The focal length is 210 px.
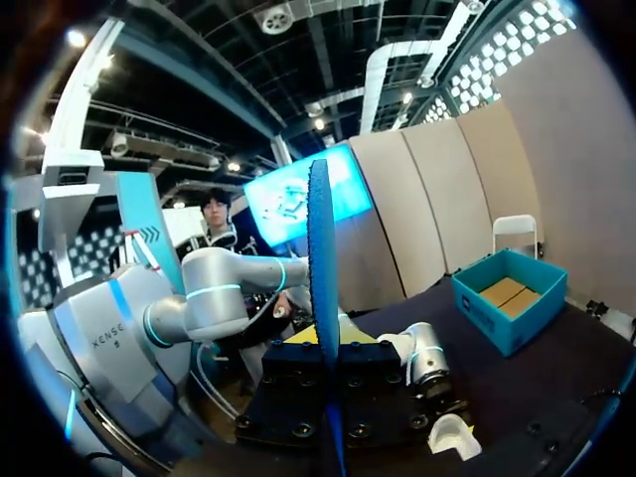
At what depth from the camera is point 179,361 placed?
15.89 inches

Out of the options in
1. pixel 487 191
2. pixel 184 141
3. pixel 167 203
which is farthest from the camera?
pixel 167 203

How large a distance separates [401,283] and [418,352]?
1708 millimetres

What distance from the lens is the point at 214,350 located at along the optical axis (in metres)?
2.080

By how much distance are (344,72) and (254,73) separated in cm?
212.4

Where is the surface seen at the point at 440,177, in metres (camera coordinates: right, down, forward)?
(1.201, -0.741, 2.009)

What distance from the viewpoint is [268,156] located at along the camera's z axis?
17.583 ft

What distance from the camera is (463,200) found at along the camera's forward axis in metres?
2.031

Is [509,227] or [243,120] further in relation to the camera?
[243,120]

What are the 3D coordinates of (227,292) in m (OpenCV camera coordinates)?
(-0.204, 0.094, 0.364)

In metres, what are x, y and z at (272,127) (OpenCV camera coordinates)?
(-1.541, -3.036, 4.686)

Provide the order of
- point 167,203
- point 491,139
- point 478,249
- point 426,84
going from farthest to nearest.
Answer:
point 167,203 > point 426,84 > point 478,249 > point 491,139

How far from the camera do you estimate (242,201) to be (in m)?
2.243

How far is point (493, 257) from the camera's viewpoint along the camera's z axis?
2.223 feet

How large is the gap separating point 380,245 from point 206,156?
4822 mm

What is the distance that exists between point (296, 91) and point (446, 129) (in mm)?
3951

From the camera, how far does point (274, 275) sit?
529 millimetres

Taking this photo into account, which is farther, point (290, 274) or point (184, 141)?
point (184, 141)

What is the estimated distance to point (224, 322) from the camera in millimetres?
333

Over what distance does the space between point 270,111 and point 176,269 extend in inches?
168.89

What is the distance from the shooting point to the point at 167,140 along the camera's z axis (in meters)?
2.961

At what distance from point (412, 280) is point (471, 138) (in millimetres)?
1834

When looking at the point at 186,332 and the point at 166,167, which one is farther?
the point at 166,167
